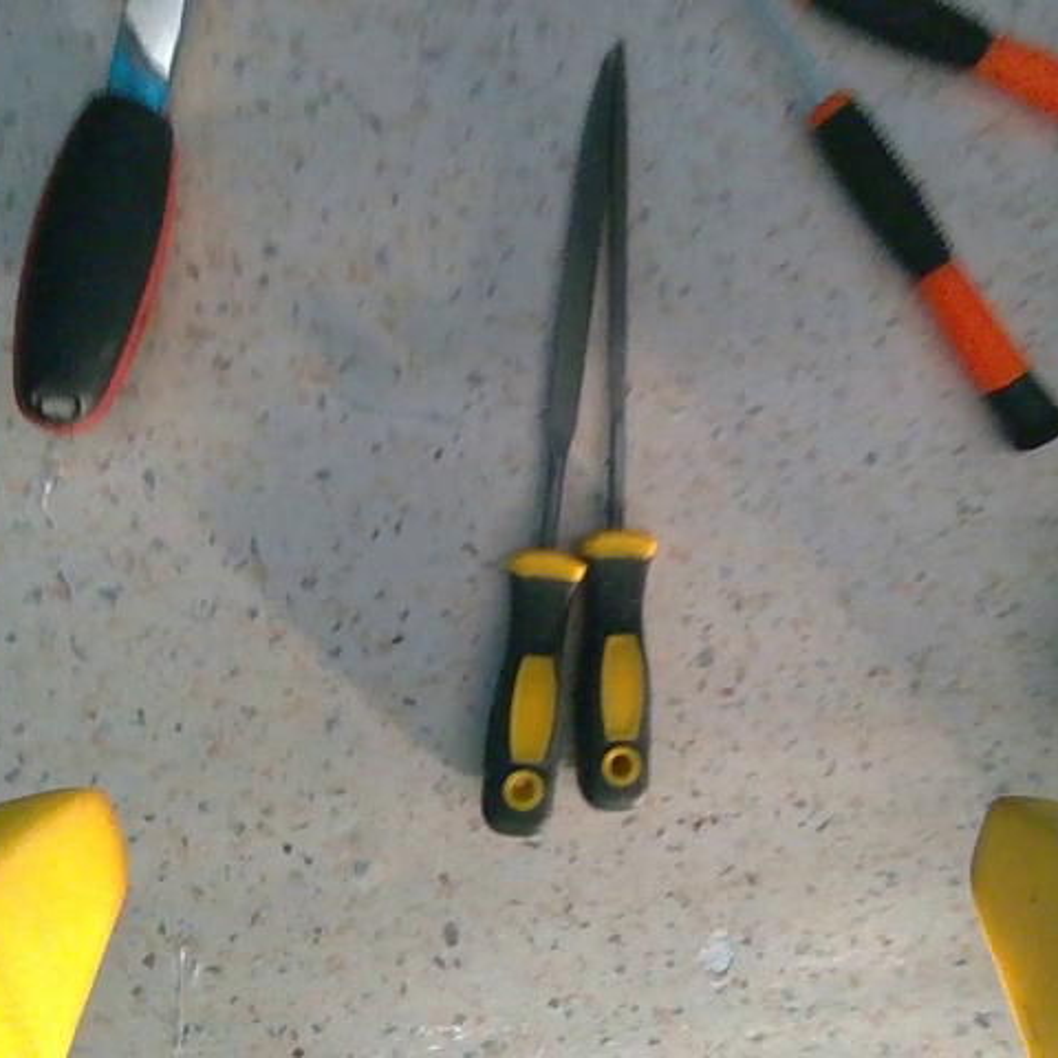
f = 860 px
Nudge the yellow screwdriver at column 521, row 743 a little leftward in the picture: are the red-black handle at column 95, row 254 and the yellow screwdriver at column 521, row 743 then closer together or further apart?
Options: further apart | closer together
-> closer together
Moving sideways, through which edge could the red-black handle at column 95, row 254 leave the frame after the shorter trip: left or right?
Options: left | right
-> left
